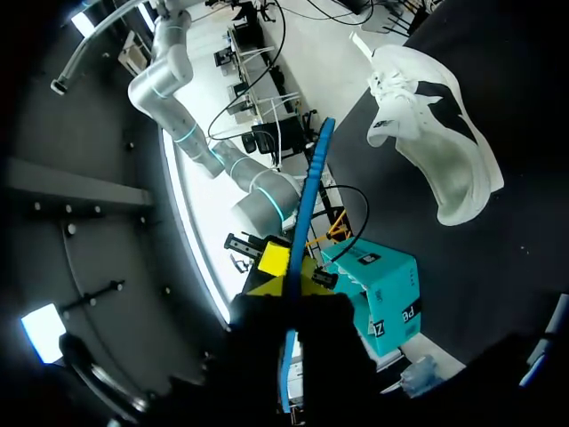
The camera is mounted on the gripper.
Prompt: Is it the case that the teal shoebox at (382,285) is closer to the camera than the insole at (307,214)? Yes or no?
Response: no

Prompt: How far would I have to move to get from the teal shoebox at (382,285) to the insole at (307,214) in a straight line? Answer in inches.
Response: 15

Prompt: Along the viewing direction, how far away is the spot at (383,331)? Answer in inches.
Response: 14

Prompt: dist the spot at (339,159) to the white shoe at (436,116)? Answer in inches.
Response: 20

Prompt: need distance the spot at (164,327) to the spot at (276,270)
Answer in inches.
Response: 131

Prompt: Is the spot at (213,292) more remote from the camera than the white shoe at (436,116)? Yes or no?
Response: yes

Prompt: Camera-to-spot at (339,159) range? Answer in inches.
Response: 26

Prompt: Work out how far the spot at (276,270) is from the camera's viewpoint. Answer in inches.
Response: 6

